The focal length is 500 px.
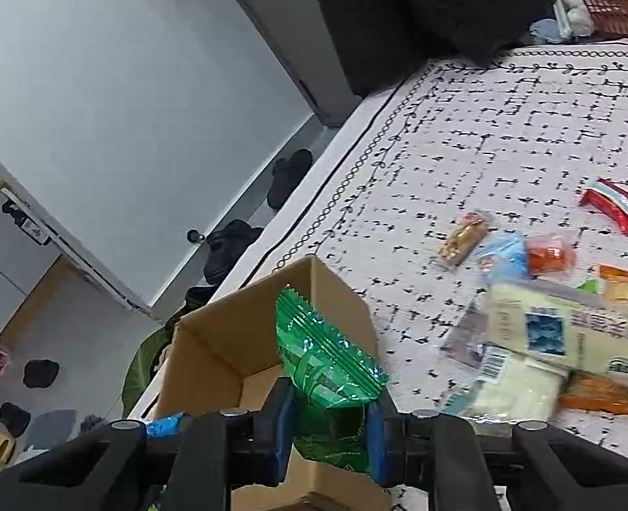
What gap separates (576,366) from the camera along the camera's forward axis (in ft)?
0.83

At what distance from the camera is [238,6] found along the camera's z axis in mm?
1508

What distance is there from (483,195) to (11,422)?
1.86m

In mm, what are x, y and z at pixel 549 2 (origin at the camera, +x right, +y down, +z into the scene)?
(323, -355, 576)

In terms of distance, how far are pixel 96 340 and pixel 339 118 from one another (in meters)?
1.19

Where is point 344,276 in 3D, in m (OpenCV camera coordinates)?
(0.029, 0.020, 0.487)

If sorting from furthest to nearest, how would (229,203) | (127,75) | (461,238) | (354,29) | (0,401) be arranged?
(0,401) → (229,203) → (127,75) → (354,29) → (461,238)

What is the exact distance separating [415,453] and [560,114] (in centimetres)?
46.2

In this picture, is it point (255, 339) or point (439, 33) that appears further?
point (439, 33)

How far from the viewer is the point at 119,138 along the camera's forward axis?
1.34 metres

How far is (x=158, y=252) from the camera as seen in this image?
1480 millimetres

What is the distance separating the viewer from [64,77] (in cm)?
120.7

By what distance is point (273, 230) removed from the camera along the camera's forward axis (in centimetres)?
61.3

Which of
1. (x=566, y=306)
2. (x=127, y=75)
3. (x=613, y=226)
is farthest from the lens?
(x=127, y=75)

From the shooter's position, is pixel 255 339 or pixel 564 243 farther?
pixel 255 339

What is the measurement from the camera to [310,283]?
352 mm

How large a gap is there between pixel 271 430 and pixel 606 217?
352 millimetres

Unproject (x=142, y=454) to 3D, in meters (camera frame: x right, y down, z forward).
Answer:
(-0.033, 0.037, 0.085)

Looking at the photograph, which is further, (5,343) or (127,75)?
(5,343)

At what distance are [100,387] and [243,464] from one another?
1.58 meters

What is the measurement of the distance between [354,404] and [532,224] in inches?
12.86

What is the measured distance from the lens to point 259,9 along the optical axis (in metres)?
1.50

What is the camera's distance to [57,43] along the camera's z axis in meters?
1.17
